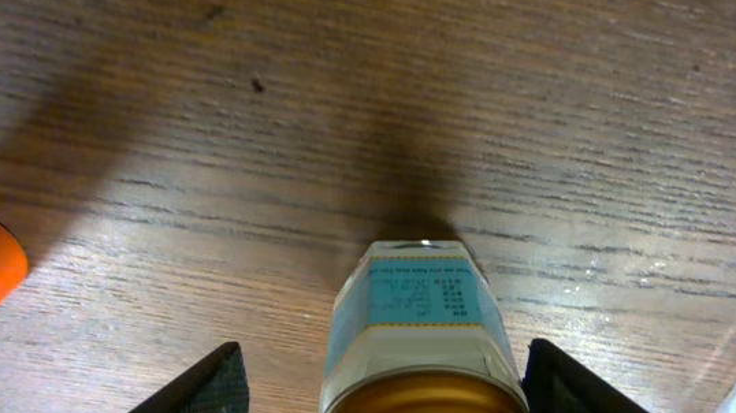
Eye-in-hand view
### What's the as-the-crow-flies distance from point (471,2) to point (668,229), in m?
About 0.077 m.

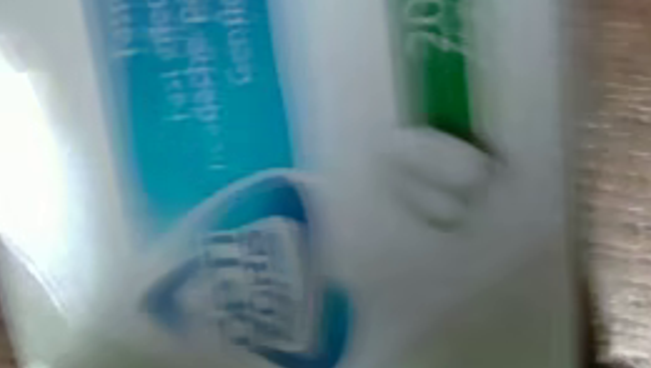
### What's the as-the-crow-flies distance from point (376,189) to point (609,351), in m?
About 0.050 m.

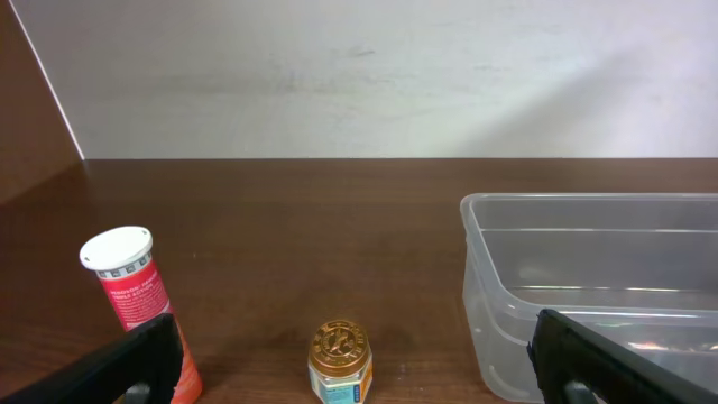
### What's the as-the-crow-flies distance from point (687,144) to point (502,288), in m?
About 0.614 m.

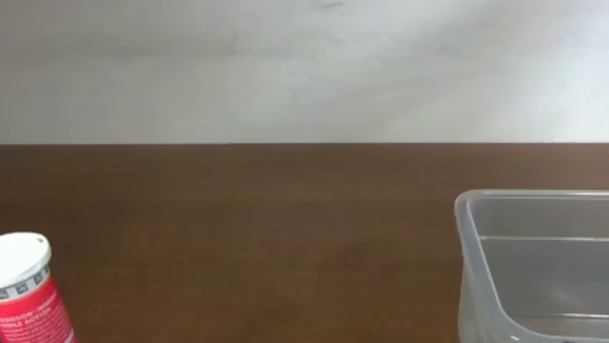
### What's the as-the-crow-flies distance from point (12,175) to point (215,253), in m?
About 0.340 m.

